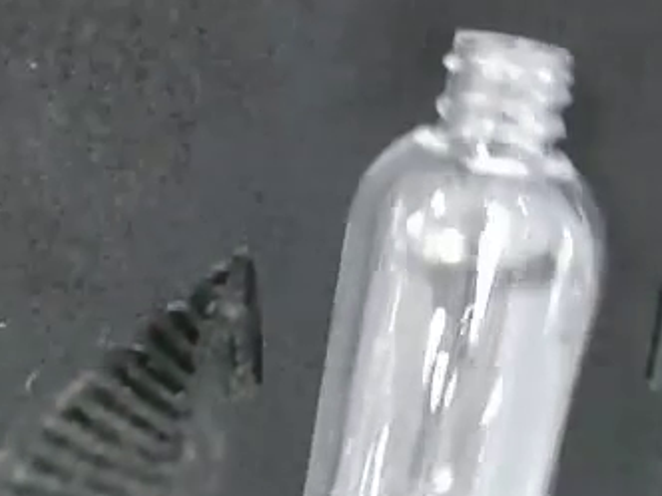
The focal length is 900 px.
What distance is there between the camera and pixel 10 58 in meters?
0.143

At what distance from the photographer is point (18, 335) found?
0.163m

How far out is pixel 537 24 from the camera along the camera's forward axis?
0.147m

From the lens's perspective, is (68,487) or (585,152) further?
(585,152)

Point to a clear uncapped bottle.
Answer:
(463, 297)

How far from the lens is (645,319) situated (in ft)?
0.552

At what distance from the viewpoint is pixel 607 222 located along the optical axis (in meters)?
0.161

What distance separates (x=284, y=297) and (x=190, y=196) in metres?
0.025

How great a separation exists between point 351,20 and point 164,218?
46 mm

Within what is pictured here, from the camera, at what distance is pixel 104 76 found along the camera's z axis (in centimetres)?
14.5

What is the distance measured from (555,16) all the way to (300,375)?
0.078 m

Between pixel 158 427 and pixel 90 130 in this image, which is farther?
pixel 90 130

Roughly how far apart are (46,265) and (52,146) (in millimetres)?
22

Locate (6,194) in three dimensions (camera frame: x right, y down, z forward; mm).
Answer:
(-54, -9, 152)

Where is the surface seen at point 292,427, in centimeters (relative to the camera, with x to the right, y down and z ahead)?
(-0.7, 3.3, 17.4)

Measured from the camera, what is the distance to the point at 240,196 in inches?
6.10

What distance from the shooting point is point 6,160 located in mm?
150
